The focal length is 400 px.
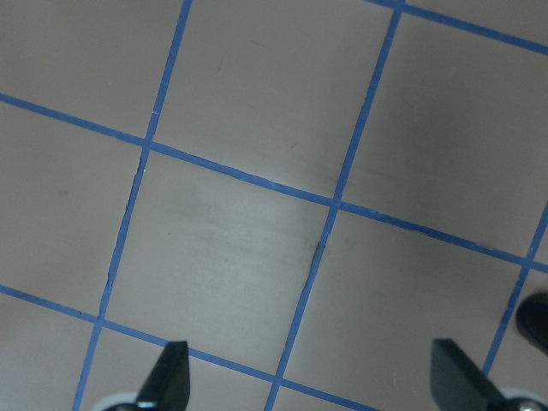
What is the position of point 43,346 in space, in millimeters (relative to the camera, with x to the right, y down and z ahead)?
(-308, 186, 518)

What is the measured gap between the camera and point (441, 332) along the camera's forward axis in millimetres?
487

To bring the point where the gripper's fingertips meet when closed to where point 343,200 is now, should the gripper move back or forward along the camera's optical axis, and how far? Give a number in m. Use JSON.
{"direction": "forward", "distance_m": 0.318}

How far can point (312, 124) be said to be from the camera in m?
0.472

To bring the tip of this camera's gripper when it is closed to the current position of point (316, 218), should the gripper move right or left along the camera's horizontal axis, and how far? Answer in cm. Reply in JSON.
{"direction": "right", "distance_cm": 3.5}

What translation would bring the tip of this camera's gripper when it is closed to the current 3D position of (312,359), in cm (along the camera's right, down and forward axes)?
(3.2, 13.6, 33.9)

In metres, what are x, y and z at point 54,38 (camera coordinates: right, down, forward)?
(-0.272, -0.203, 0.479)

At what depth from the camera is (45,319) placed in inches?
20.24

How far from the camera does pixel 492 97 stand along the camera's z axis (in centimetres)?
45.8

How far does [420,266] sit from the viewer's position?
48.1 cm

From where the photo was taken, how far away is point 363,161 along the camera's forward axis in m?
0.473

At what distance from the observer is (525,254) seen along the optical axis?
0.473 m

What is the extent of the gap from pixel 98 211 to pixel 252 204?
195mm

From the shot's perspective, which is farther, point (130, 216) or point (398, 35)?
point (130, 216)

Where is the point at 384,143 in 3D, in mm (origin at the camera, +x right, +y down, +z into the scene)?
(126, -73, 470)

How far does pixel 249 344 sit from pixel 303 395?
0.095 m

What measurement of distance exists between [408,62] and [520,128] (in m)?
0.151

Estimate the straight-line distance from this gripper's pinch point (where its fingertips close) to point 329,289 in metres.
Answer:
0.337

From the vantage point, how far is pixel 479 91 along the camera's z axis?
45.9 centimetres

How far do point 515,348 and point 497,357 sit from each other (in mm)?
23

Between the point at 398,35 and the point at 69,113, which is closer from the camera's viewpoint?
the point at 398,35

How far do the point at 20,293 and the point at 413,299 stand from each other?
0.500 metres

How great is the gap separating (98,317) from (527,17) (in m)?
0.632

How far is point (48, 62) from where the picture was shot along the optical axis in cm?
48.3
